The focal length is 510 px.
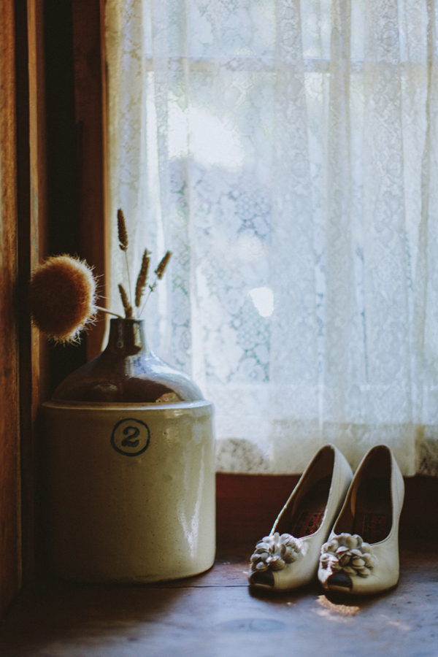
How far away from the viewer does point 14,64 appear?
2.45 ft

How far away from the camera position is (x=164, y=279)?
973 mm

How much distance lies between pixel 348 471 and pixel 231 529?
269mm

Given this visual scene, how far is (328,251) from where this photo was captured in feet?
3.10

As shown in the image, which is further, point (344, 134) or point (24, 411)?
point (344, 134)

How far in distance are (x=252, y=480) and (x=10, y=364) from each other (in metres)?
0.51

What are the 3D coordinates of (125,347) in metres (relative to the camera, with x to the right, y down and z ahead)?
(-0.15, 0.03, 0.80)

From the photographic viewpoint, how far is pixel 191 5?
964 mm

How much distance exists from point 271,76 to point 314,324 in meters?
0.48

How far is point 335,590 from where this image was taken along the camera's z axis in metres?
0.69

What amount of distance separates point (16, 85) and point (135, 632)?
2.48 feet

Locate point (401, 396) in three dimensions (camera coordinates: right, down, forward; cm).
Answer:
(33, 12, 93)

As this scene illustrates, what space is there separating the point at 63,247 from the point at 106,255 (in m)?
0.08

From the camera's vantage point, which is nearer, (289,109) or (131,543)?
(131,543)

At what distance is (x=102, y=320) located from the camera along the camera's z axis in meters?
0.98

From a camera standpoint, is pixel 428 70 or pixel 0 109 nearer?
pixel 0 109

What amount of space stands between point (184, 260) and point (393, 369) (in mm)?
431

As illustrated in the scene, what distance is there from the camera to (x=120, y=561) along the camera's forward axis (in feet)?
2.36

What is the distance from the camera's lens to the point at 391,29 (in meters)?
0.94

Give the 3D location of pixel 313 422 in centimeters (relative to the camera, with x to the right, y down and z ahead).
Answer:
(17, 17, 94)

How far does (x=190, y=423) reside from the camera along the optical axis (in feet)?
2.48
